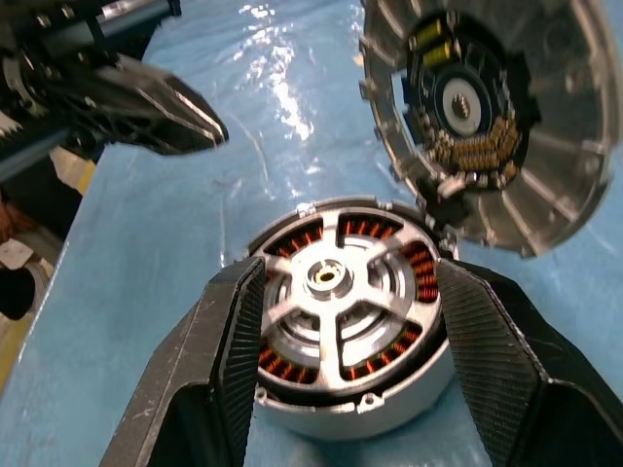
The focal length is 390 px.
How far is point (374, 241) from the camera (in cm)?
15.0
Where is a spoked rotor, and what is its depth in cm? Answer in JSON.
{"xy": [335, 302], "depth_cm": 13.5}
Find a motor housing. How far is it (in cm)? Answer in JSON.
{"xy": [341, 410], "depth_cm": 11.0}
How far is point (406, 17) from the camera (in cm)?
11.2
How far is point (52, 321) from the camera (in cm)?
21.9
